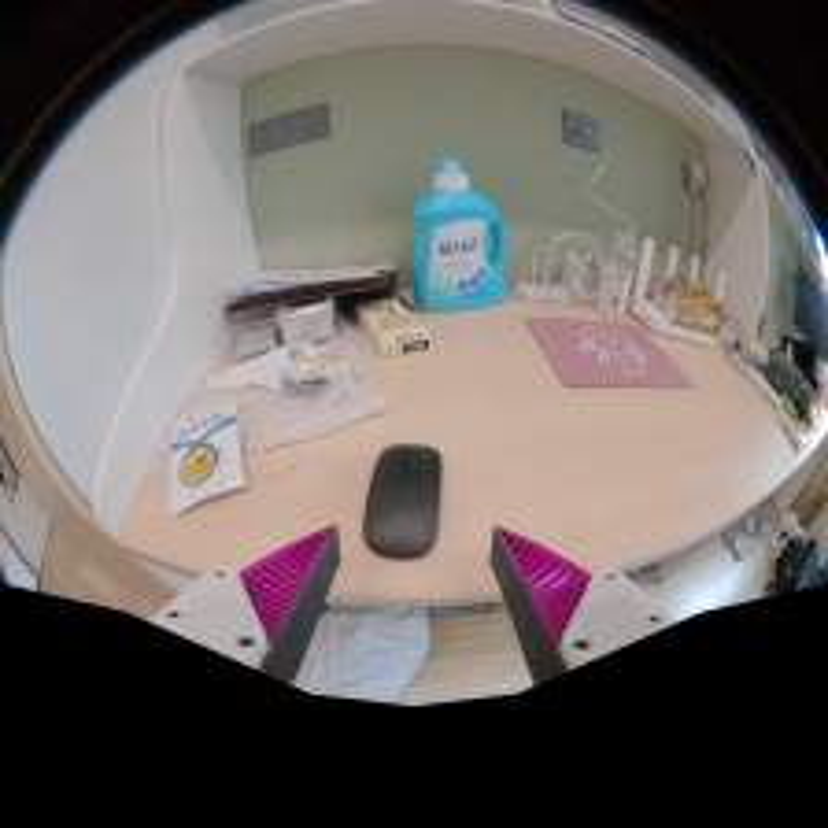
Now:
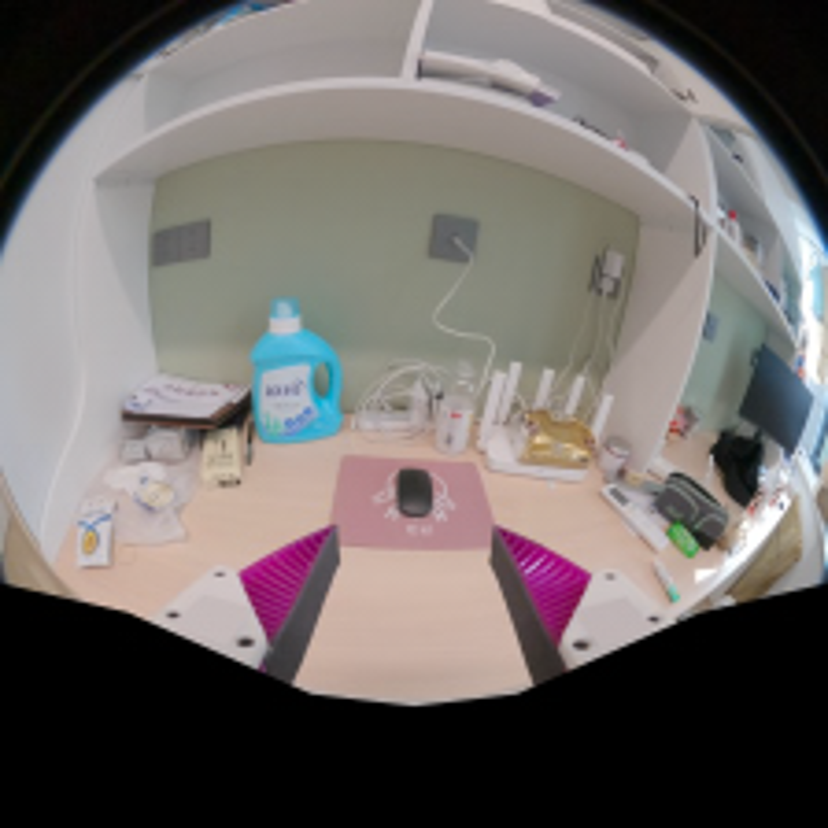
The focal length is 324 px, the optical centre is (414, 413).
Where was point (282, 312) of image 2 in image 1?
[449, 169]
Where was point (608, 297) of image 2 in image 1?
[697, 197]
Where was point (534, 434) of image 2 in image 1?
[681, 298]
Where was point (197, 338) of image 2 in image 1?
[318, 220]
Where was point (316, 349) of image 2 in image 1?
[486, 207]
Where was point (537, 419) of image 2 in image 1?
[680, 286]
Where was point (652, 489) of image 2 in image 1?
[758, 364]
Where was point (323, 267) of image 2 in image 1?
[469, 143]
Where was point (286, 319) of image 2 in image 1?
[455, 175]
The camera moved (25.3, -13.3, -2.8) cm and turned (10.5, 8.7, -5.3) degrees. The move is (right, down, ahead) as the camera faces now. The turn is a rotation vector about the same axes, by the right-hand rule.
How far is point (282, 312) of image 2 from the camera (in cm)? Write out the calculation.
Same point in image 1: (449, 169)
Lens distortion: too large to triangulate
Depth ≈ 50.7 cm
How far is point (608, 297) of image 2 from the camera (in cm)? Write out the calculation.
Same point in image 1: (697, 197)
Lens distortion: too large to triangulate
Depth ≈ 64.0 cm
